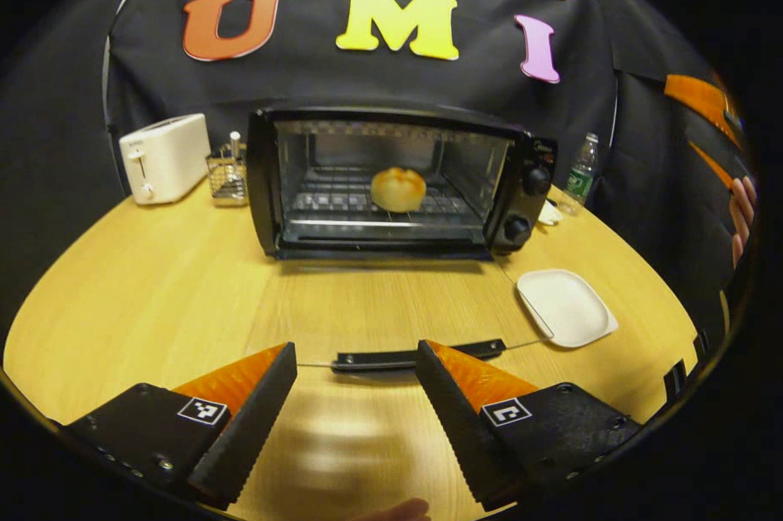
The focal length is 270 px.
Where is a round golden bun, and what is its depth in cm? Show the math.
Location: (397, 190)
Edges: (371, 189), (425, 189)
Apparent size = 425 − 371 = 54 px
Physical size ≈ 6.6 cm
Distance from the camera = focal length × physical size / apparent size = 270 × 6.6 / 54 = 33.0 cm
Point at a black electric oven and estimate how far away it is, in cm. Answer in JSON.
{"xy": [321, 147], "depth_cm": 44.8}
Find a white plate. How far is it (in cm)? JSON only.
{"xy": [575, 320], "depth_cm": 22.0}
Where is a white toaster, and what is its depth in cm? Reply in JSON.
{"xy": [166, 147], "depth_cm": 34.9}
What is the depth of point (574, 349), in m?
0.19
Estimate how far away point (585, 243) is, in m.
0.37
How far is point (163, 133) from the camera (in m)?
0.33
